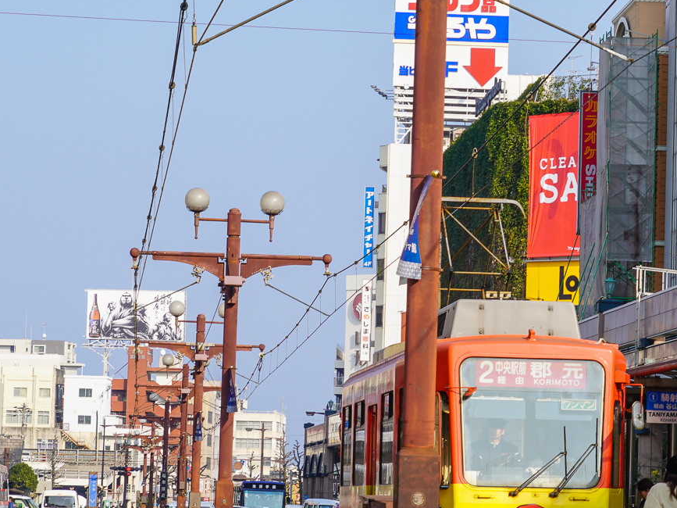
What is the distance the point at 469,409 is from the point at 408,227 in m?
3.09

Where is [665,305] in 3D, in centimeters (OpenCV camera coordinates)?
(985, 158, 5371)

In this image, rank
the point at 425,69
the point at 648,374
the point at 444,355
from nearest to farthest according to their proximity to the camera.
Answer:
the point at 425,69, the point at 444,355, the point at 648,374

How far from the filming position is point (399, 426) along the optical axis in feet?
51.0

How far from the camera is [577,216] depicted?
240 feet

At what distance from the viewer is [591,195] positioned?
2818 inches

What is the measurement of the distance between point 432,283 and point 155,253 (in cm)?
2614

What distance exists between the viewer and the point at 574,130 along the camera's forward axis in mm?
72897

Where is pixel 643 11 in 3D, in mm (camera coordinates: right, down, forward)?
(12937, -10285, 75265)

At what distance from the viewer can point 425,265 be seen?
1520 centimetres

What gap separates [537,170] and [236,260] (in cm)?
3445

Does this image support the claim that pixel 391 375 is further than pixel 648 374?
No

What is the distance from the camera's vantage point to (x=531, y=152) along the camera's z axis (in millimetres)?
74310

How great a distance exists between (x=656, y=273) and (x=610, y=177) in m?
4.31

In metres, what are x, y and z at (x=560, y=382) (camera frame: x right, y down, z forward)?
(2.33, 1.35, 18.83)

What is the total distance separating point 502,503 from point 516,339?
69.6 inches

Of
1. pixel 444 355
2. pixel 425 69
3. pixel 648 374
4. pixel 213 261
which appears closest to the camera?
pixel 425 69

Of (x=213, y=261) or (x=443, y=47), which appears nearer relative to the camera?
(x=443, y=47)

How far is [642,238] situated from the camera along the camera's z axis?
68517 millimetres

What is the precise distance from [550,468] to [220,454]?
78.3 feet

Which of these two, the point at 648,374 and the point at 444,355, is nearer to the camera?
the point at 444,355

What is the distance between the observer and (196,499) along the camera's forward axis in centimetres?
5081

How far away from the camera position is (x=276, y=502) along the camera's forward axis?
74.7 meters
